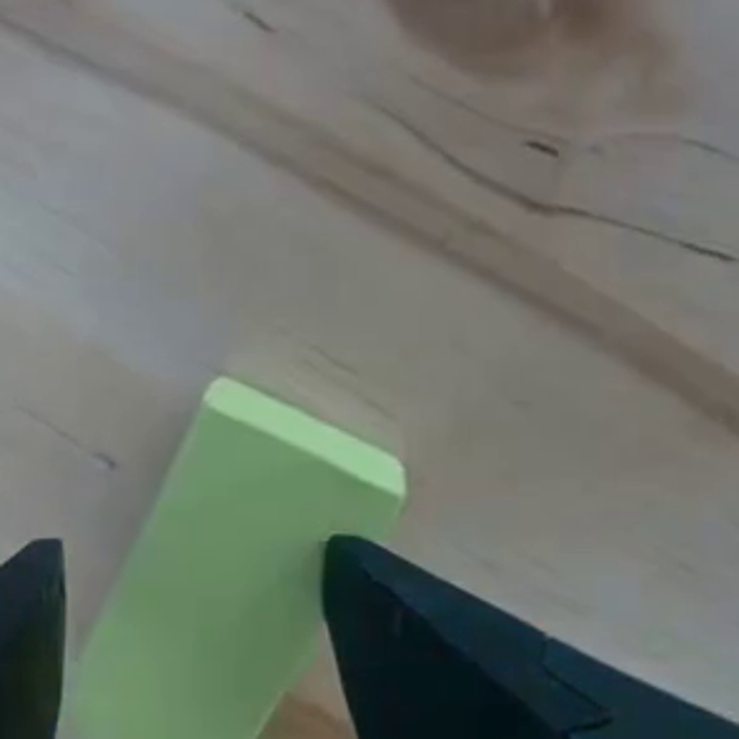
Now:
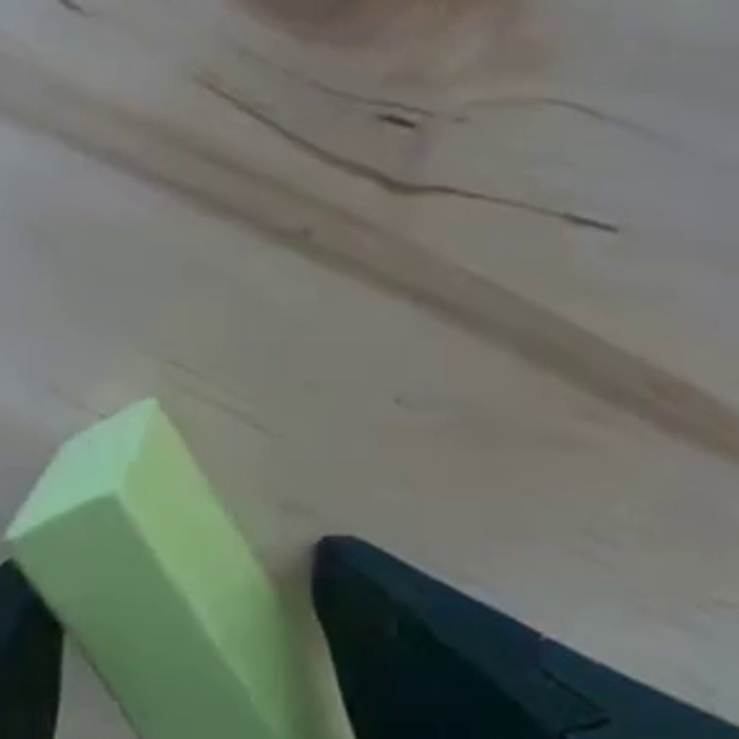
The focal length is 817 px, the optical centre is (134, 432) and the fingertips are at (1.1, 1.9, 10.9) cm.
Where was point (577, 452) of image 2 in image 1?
[675, 463]
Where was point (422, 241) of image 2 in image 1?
[551, 256]
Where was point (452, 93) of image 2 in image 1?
[594, 128]
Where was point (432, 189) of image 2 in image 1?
[566, 210]
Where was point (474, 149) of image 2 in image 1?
[609, 178]
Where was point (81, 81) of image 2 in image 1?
[263, 92]
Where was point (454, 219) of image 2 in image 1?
[583, 239]
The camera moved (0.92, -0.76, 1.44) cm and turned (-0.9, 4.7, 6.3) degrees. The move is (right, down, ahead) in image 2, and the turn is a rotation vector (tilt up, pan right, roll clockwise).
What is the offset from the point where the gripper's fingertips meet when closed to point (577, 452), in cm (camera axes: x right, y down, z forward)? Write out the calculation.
In image 1: (675, 463)
Lens distortion: small
Without the rotation = (675, 463) rotated by (0.9, -4.7, -6.3) degrees = (583, 396)
Shift in y = 396 - 452 = -56 px
Pixels from centre = 396 - 432 = -36 px
Depth = (focal length * move down - pixels from centre * move ahead) / shift = (817 * (-0.76) - (-36) * 1.44) / (-56) = (-620.92 - (-51.84)) / (-56) = -569.08 / (-56) = 10.2 cm
Right of the camera = (x - centre x) * depth / focal length = (577 - 134) * 10.2 / 817 = 5.5 cm
Down from the camera = (y - centre y) * depth / focal length = (452 - 432) * 10.2 / 817 = 0.2 cm
Offset = (right, down, depth) - fingertips = (5.5, 0.2, 10.2) - (1.1, 1.9, 10.9) = (4.4, -1.7, -0.7) cm
Would the fingertips close on that exact spot? maybe
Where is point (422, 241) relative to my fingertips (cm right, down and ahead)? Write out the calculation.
In image 1: (551, 256)
Lens distortion: small
Without the rotation = (551, 256) rotated by (0.9, -4.7, -6.3) degrees = (450, 209)
Shift in y = 209 - 241 = -32 px
Pixels from centre = 209 - 432 = -223 px
Depth = (focal length * move down - pixels from centre * move ahead) / shift = (817 * (-0.76) - (-223) * 1.44) / (-32) = (-620.92 - (-321.12)) / (-32) = -299.8 / (-32) = 9.4 cm
Right of the camera = (x - centre x) * depth / focal length = (422 - 134) * 9.4 / 817 = 3.3 cm
Down from the camera = (y - centre y) * depth / focal length = (241 - 432) * 9.4 / 817 = -2.2 cm
Offset = (right, down, depth) - fingertips = (3.3, -2.2, 9.4) - (1.1, 1.9, 10.9) = (2.2, -4.1, -1.5) cm
Would the fingertips close on that exact spot? no
